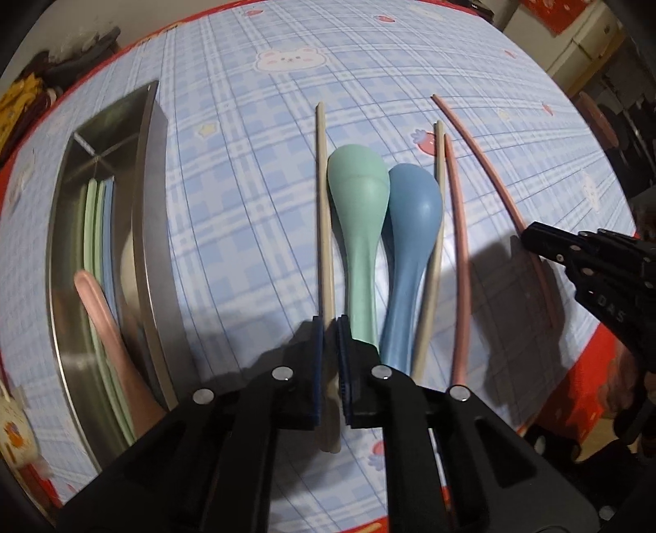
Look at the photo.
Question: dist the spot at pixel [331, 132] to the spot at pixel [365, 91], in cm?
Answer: 6.0 centimeters.

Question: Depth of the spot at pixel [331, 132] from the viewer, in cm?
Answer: 15.8 centimeters.

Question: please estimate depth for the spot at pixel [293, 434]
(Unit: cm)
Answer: 11.6 centimeters.

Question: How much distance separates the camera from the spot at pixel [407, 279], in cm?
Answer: 13.1 centimeters.

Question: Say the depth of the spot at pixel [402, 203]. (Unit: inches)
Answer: 5.2 inches.

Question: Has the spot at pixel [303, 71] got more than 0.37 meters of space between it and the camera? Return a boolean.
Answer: False

